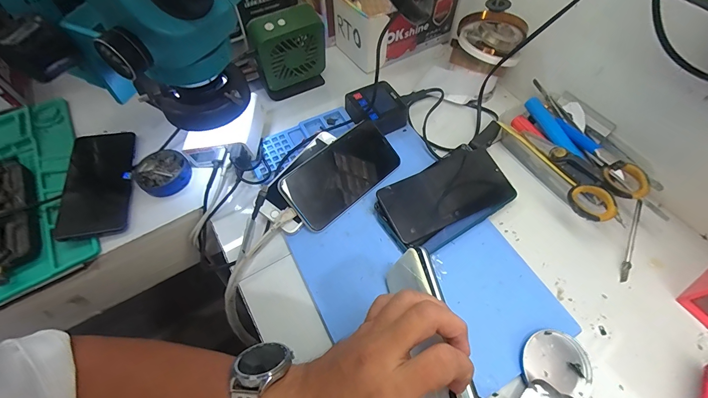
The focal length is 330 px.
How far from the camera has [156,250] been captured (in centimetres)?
40.7

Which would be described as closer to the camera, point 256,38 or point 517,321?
point 517,321

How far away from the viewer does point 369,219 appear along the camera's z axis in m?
0.383

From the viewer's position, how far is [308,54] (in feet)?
1.518

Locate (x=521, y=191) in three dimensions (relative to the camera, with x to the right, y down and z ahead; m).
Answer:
(0.211, -0.009, 0.411)

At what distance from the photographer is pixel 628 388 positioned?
303mm

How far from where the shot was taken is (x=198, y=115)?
12.93 inches

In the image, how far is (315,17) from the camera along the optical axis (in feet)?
1.395

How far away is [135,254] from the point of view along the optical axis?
1.287ft

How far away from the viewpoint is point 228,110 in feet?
1.099

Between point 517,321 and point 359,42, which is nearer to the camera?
point 517,321

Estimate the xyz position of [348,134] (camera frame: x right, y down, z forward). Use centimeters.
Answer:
(-0.6, -7.9, 40.1)

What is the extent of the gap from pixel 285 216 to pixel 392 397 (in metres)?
0.211

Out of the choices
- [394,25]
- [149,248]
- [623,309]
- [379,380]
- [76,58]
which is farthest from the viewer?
[394,25]

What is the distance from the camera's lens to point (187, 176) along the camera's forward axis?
41.1cm

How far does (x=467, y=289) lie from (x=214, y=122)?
31.5 centimetres

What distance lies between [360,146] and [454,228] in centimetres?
14.6

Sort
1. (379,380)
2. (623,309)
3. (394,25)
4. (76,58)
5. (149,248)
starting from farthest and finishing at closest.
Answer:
(394,25), (149,248), (623,309), (76,58), (379,380)

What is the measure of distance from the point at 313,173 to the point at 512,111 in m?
0.291

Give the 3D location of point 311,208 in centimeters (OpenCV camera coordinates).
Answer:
(-4.8, 1.0, 36.8)

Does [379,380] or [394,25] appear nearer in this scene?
[379,380]

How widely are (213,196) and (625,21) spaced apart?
0.511 m

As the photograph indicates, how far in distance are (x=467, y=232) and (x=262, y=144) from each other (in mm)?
276
